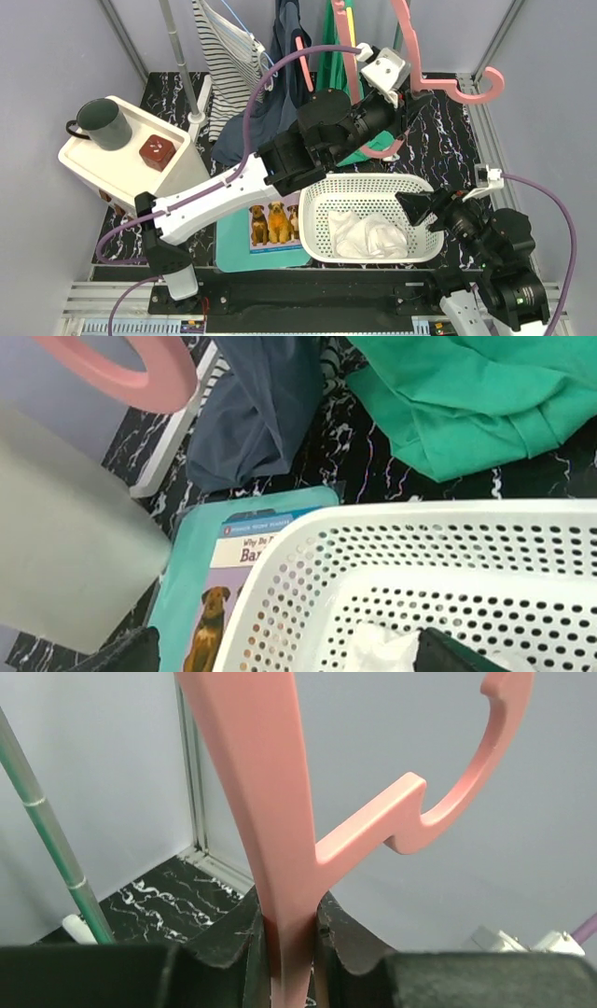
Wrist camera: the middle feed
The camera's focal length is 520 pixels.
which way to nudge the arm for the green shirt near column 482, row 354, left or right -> right
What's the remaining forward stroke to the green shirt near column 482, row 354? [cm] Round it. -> 34 cm
